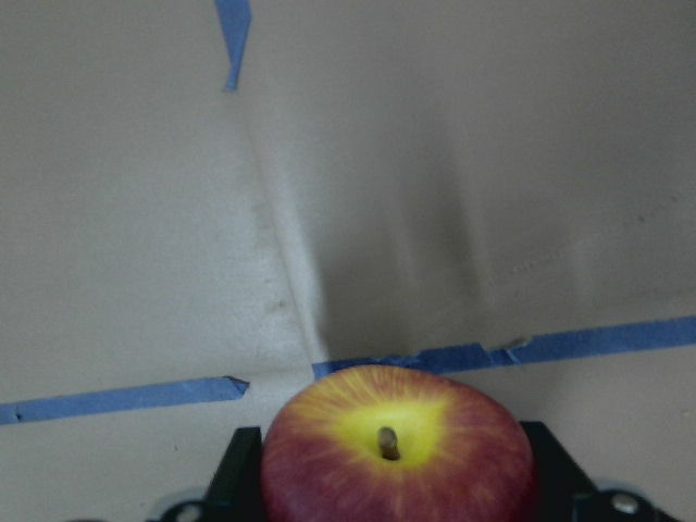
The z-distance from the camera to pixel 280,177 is 159 mm.
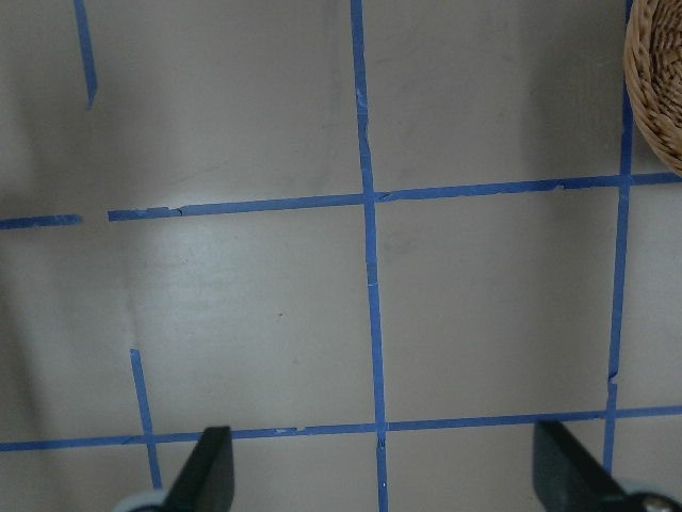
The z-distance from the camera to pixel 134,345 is 500 mm.
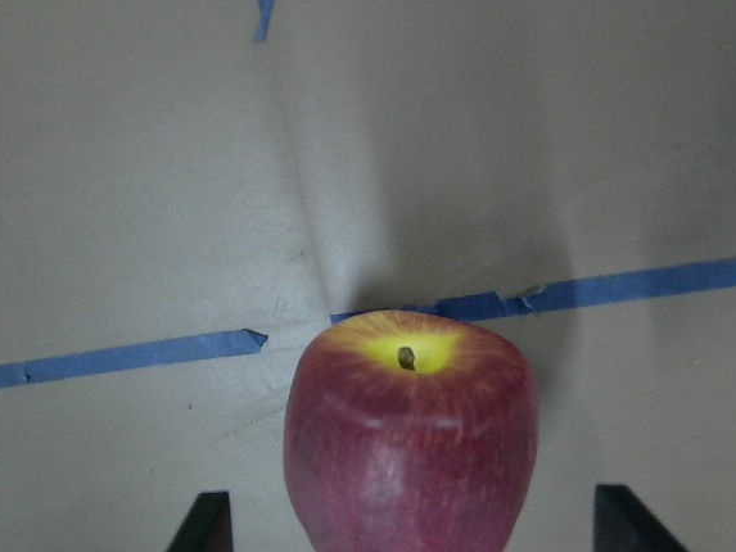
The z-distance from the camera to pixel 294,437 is 159 mm.
